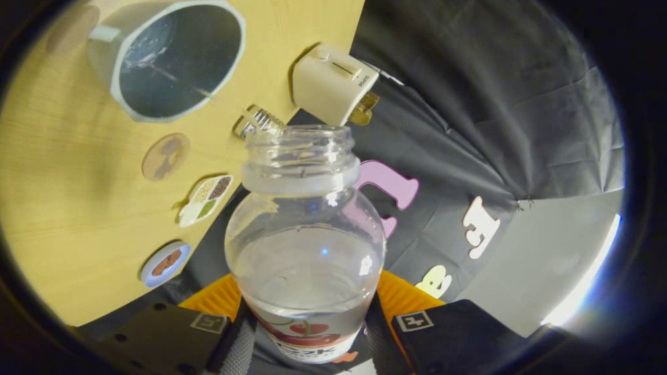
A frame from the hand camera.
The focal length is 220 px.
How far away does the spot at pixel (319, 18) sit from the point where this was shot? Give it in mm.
287

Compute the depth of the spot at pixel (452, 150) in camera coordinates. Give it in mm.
953

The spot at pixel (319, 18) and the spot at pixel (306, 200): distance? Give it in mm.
428

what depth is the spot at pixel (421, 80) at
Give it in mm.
782

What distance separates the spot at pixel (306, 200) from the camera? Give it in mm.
76

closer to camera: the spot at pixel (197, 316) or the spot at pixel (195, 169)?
spot at pixel (197, 316)

